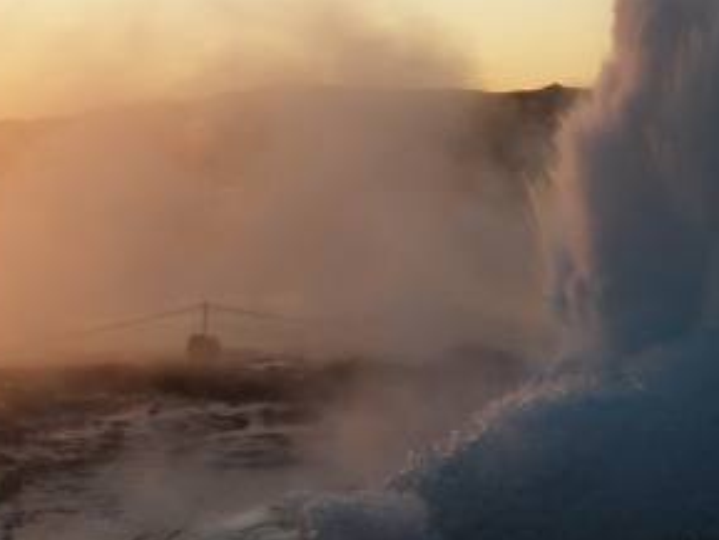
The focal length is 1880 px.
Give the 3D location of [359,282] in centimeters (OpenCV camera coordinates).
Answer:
(1, 16, 2369)

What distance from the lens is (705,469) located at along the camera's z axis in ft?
25.8

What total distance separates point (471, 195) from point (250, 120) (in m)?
3.11

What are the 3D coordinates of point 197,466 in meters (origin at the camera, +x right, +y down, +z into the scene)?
(-0.98, 1.20, 11.51)

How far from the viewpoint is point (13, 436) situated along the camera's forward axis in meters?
12.6

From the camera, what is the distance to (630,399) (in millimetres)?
8301

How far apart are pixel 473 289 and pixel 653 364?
1434cm

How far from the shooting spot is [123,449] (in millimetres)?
12306

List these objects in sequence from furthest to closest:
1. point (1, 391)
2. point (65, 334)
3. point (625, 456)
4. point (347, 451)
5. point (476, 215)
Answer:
point (476, 215) > point (65, 334) > point (1, 391) > point (347, 451) > point (625, 456)

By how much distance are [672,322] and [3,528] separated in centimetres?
351

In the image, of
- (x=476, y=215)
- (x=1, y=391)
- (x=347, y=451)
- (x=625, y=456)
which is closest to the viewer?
(x=625, y=456)

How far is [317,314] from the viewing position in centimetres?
2233

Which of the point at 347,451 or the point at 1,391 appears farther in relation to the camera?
the point at 1,391

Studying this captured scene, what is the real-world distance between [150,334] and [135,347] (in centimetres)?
139

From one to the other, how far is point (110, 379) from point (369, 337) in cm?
435

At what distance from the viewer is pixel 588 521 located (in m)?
7.80

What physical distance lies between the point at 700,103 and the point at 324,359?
367 inches

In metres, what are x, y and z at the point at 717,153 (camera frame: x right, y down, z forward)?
(1.65, -0.54, 8.62)

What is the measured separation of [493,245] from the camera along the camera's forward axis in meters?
23.9

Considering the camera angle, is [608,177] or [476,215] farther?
[476,215]

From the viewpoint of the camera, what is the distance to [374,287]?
23.4 metres

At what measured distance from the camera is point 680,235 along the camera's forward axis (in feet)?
29.2

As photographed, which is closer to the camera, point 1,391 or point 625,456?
point 625,456
